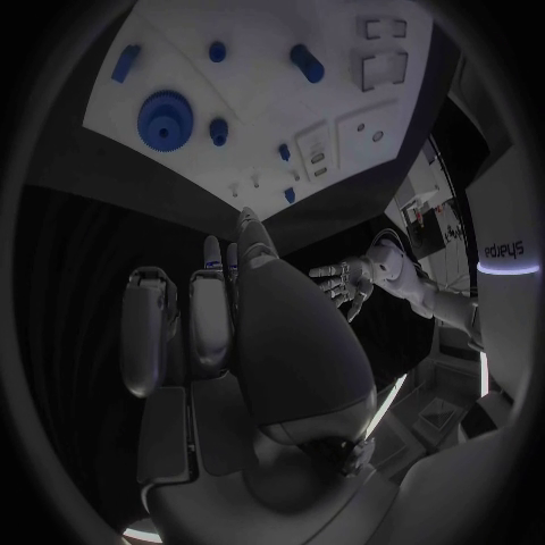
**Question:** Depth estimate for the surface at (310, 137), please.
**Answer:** About 18.7 cm.

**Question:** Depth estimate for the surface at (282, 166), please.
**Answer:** About 24.2 cm.

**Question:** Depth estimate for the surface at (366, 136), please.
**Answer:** About 19.1 cm.

